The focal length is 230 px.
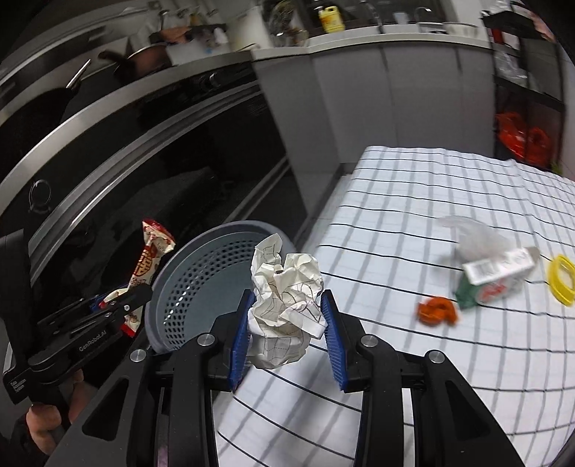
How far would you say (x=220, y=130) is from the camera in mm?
515

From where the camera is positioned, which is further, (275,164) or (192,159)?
(275,164)

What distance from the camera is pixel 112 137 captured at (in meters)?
0.29

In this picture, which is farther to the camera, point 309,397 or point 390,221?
point 390,221

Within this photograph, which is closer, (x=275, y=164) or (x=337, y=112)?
(x=275, y=164)

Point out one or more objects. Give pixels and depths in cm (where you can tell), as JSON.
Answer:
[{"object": "yellow ring", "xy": [563, 283]}, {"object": "checked counter", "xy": [434, 192], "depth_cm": 33.1}, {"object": "bin", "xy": [197, 289], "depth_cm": 42.5}, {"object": "green-and-white carton", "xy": [496, 277]}, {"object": "snack wrapper", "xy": [149, 259], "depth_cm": 18.4}, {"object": "crumpled paper ball", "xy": [286, 300], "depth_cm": 10.7}]

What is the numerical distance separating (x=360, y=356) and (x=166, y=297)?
386mm

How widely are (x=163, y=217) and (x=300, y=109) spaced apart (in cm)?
68.7

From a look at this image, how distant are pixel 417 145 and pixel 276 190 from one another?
767 millimetres

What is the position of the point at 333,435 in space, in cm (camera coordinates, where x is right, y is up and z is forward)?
(4.1, -17.8, 13.9)

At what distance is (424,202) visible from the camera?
322mm

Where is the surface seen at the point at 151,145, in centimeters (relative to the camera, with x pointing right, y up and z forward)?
(-27.1, 18.1, 37.2)

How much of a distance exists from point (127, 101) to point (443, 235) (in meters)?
0.57

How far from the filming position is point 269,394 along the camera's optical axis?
18.8 cm

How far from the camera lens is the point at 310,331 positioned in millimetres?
97

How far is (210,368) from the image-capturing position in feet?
0.20

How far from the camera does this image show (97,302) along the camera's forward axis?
151mm

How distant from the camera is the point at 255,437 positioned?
15.3 centimetres
